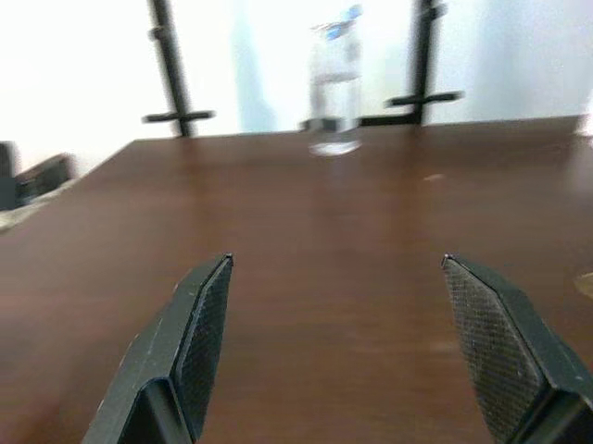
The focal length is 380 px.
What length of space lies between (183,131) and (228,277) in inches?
30.18

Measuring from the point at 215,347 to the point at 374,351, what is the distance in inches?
6.25

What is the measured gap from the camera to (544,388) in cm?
6.5

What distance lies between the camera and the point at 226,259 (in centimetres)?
10.2

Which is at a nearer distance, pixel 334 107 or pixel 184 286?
pixel 184 286

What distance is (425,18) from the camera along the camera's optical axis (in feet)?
2.215

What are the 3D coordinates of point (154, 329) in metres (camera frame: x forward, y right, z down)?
(0.076, -0.029, 0.023)

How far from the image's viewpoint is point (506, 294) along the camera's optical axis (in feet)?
0.275

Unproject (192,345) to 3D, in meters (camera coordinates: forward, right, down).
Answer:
(0.075, -0.021, 0.026)

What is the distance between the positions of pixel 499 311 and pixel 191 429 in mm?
67

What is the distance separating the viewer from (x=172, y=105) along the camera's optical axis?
2.565 feet

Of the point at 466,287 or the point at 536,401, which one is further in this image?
the point at 466,287

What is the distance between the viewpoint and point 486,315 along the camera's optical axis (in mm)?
85

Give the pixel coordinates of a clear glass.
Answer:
[334,93]

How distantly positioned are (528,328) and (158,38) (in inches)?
31.90

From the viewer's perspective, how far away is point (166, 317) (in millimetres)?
79

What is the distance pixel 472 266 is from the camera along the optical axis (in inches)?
3.81

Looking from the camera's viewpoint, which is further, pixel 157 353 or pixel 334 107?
pixel 334 107
